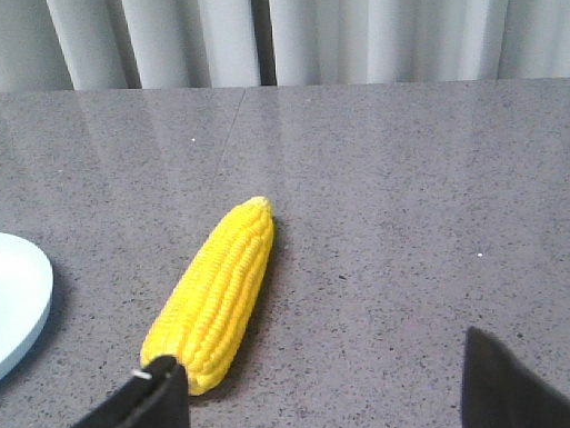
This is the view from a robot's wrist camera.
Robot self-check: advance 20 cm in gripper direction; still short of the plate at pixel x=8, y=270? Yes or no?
Yes

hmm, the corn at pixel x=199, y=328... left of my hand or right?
Left

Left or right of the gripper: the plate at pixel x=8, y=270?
Left

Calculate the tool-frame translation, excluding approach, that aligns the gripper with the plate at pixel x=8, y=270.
Left by 23.5 cm / down by 9.4 cm

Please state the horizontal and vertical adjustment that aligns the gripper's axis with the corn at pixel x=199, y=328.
Left by 7.0 cm / down by 8.2 cm

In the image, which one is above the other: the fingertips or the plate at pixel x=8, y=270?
The plate at pixel x=8, y=270

